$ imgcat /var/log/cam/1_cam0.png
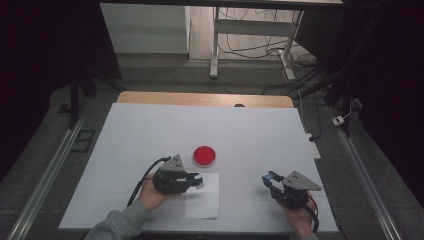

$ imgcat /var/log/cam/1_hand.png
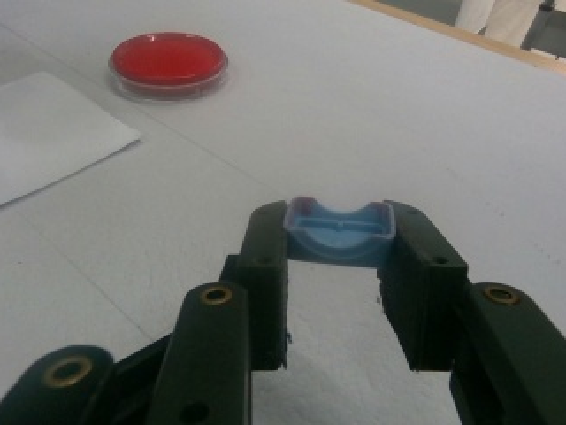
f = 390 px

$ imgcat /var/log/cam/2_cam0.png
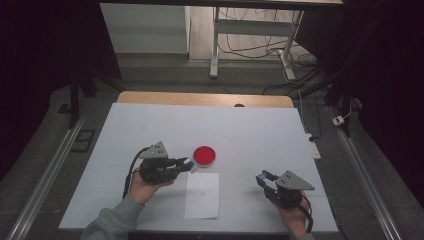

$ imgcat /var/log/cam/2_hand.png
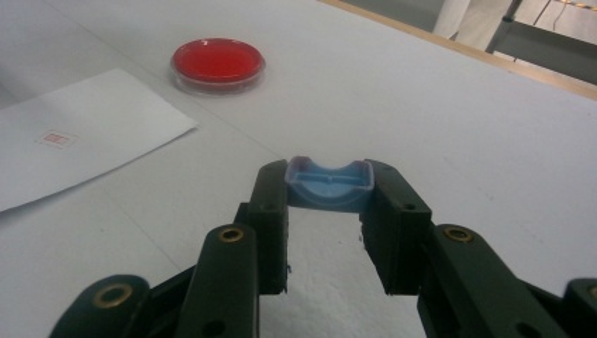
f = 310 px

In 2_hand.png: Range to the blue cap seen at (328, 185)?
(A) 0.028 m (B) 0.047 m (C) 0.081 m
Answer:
C
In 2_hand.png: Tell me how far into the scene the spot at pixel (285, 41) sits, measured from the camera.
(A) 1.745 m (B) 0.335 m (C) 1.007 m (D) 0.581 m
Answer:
B
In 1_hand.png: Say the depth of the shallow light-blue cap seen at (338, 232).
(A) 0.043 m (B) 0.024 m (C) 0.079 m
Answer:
C
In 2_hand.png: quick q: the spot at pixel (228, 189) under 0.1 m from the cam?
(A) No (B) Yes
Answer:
A
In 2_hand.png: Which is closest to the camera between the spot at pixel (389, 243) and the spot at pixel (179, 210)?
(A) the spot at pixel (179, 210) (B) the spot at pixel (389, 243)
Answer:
B
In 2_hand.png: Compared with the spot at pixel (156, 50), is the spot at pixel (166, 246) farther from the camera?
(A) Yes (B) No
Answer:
B
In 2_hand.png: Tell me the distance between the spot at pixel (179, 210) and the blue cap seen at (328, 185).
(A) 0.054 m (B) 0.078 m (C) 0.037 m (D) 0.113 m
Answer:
D
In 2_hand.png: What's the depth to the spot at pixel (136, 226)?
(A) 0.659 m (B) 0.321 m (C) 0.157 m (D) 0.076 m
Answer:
C
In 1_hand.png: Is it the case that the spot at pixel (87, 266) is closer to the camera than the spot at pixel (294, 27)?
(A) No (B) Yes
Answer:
B
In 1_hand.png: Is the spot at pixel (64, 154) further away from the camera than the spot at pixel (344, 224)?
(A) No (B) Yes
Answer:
B
